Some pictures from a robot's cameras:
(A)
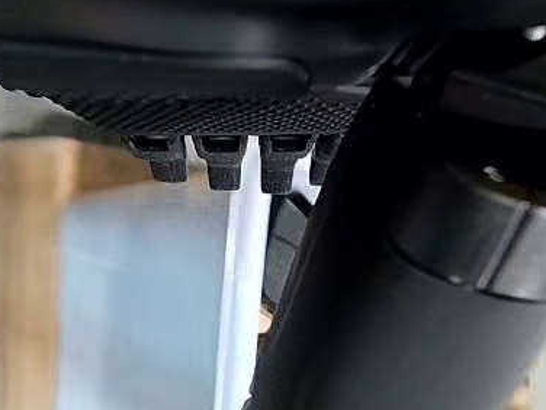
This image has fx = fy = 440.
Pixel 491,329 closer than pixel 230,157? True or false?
True
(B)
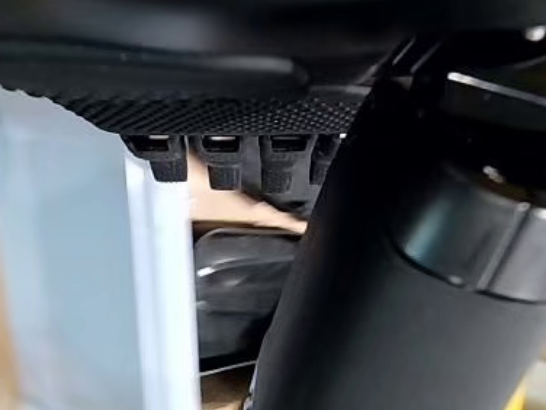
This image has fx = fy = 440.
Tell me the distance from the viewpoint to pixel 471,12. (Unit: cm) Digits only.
5.0
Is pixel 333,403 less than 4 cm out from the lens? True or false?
False
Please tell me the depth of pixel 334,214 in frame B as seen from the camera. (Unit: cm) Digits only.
6.6
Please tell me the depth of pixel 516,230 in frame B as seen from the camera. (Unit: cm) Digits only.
5.4
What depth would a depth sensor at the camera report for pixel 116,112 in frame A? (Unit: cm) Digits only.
8.9
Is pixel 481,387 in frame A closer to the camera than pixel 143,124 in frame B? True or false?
True
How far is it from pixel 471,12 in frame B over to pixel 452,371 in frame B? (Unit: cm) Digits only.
4.6
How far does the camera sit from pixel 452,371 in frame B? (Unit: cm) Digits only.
6.2
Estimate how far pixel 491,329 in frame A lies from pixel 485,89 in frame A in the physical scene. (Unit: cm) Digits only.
3.3
